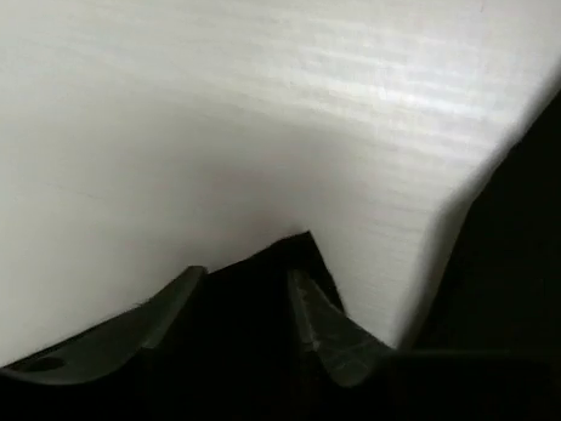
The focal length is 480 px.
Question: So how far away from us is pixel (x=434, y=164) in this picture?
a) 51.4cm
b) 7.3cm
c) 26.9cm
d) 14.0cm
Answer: d

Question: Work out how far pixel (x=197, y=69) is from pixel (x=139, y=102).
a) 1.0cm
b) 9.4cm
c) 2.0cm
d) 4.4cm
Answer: c

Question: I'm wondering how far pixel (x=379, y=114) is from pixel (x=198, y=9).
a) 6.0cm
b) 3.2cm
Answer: a

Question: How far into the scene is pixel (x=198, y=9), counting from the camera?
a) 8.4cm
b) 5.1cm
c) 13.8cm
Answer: c

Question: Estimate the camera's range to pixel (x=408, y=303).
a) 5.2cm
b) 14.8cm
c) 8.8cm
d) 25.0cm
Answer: b

